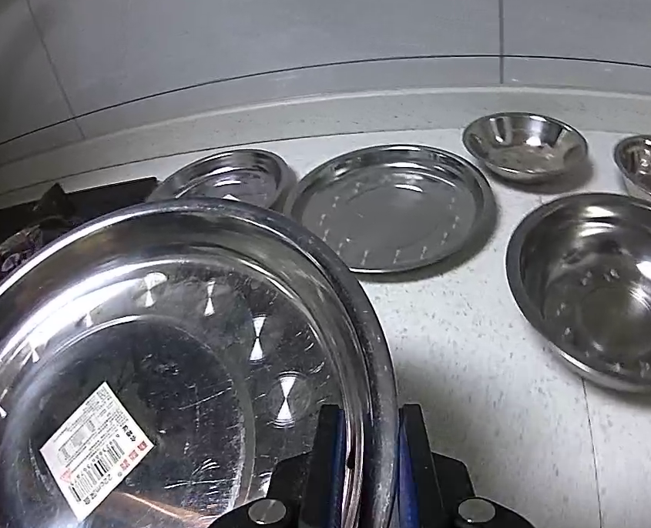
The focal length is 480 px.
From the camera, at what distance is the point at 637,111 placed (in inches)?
18.11

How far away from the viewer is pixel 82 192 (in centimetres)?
59.5

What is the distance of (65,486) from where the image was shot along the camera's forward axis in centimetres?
13.4

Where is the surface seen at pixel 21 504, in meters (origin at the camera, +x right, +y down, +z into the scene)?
(-0.113, 0.084, 0.130)

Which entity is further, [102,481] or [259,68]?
[259,68]

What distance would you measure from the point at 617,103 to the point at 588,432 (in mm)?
411

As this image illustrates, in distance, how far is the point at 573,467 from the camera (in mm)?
233

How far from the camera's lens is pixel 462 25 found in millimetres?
458

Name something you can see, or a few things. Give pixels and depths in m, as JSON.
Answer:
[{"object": "big plate", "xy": [142, 397], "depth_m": 0.155}, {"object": "big bowl", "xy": [627, 293], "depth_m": 0.311}, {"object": "flat plate", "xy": [396, 208], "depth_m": 0.439}]

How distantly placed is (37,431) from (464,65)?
0.52m

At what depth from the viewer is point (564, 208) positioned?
12.92 inches

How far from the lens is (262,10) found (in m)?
0.48

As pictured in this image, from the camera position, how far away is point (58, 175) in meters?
0.68

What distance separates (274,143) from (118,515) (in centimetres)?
51.3

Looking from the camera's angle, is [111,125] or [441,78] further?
[111,125]

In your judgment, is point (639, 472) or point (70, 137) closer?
point (639, 472)

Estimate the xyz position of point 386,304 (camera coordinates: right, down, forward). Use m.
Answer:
(0.046, 0.031, 0.357)

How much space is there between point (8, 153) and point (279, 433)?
799mm
